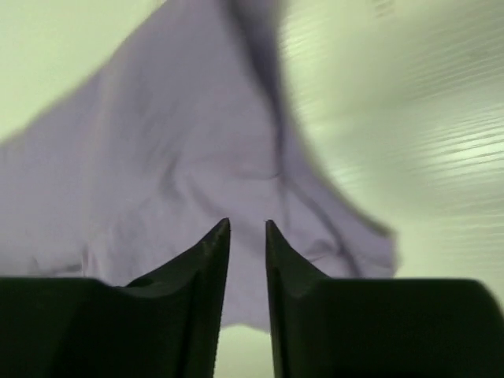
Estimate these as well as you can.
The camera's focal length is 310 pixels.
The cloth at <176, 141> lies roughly 3.9 inches from the fingertips.
